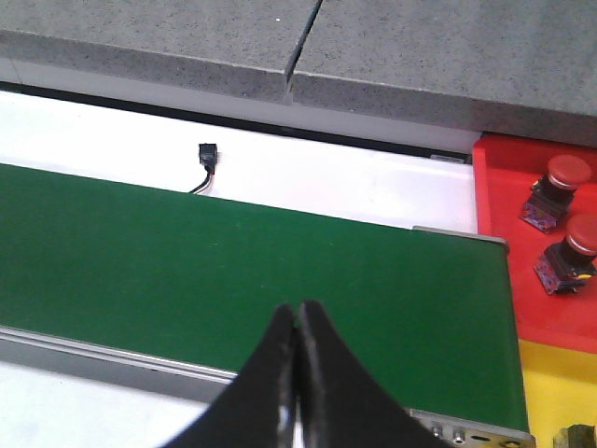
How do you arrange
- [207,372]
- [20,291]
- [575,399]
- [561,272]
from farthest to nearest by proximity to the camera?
[561,272], [575,399], [20,291], [207,372]

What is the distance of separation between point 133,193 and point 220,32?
0.790 ft

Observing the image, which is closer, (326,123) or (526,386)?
(526,386)

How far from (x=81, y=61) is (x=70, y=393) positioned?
373 mm

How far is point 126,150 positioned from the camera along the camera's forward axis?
0.54 meters

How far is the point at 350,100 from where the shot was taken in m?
0.50

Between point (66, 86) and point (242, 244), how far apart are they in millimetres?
382

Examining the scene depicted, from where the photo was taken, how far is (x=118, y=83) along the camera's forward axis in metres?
0.57

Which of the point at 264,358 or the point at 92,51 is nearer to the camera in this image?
the point at 264,358

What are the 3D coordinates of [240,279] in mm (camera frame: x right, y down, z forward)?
(-42, 51, 350)

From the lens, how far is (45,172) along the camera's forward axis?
0.42 m

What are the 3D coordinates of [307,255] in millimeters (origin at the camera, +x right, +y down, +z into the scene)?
(9, 34, 367)

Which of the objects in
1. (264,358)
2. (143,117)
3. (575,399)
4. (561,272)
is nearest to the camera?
(264,358)

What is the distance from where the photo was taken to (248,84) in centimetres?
50.8

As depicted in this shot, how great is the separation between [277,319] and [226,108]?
49.2cm

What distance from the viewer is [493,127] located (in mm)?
486

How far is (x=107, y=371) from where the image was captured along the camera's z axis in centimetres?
34.1

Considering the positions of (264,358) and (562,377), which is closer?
(264,358)

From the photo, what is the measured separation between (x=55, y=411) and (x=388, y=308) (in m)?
0.26

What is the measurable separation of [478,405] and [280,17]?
0.47 metres

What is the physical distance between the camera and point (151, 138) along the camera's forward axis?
1.828 feet

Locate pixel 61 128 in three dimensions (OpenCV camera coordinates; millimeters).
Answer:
(-287, -104, 568)

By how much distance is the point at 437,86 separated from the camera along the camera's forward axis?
1.565ft
